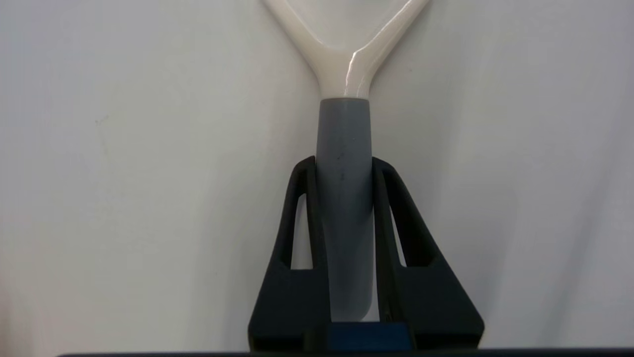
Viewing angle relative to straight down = 8 degrees
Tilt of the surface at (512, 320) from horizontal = 0 degrees
